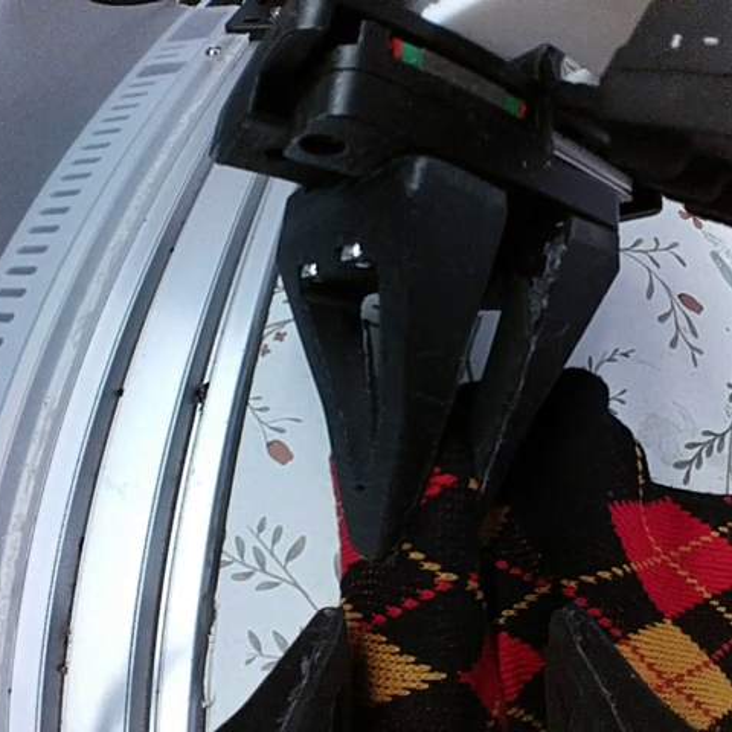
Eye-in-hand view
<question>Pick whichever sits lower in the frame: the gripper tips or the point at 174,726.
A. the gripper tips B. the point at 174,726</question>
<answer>B. the point at 174,726</answer>
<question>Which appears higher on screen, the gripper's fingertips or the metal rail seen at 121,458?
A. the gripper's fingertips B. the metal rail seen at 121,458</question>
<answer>B. the metal rail seen at 121,458</answer>
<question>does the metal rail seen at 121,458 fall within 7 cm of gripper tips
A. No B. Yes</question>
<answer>A. No</answer>
